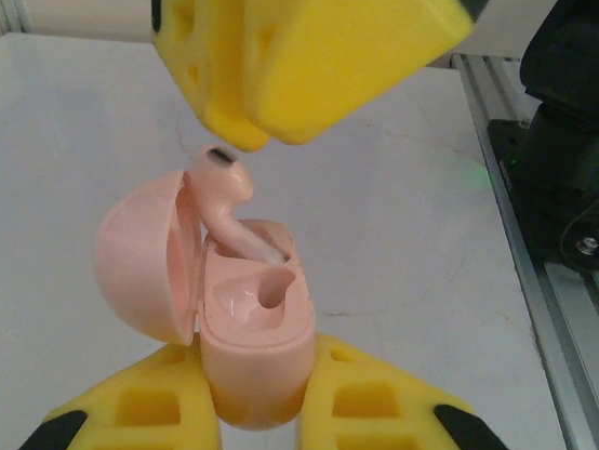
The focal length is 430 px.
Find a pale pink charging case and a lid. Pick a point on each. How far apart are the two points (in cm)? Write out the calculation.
Pale pink charging case: pixel (160, 280), depth ≈ 6.5 cm
Lid: pixel (148, 249), depth ≈ 6.6 cm
Difference in the image plane ≈ 0.5 cm
Depth difference = 6.6 − 6.5 = 0.1 cm
Distance = √(difference in the image plane² + depth difference²) = √(0.5² + 0.1²) = 0.5 cm
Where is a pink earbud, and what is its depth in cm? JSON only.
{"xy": [221, 183], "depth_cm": 8.5}
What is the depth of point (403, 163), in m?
0.40
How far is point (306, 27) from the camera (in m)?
0.07
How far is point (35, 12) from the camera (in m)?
0.73
